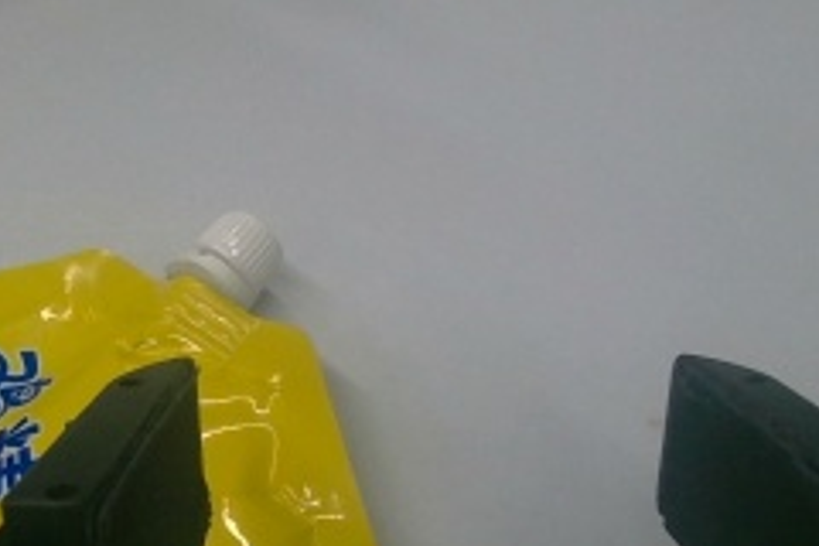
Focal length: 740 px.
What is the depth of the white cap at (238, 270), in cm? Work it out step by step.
Physical size ≈ 2.0 cm
Edges: (202, 234), (262, 294)
Size in pixels = √((262 − 202)² + (294 − 234)²) = 85 px
Depth = focal length × physical size ÷ size in pixels = 740 × 2.0 ÷ 85 = 17.4 cm
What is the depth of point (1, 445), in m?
0.149
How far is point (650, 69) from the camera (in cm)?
25.5
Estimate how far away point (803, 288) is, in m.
0.191
